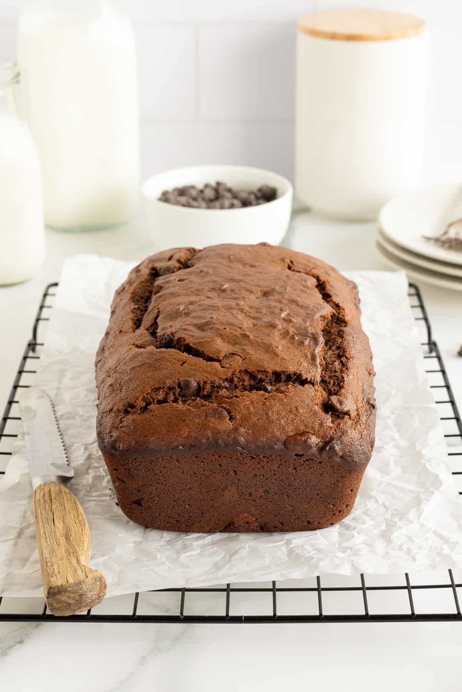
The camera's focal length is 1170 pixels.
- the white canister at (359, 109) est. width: 9.6 centimeters.
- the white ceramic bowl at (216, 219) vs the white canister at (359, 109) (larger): The white canister.
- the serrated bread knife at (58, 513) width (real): 2.4 centimeters.
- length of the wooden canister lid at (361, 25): 9.5 centimeters.
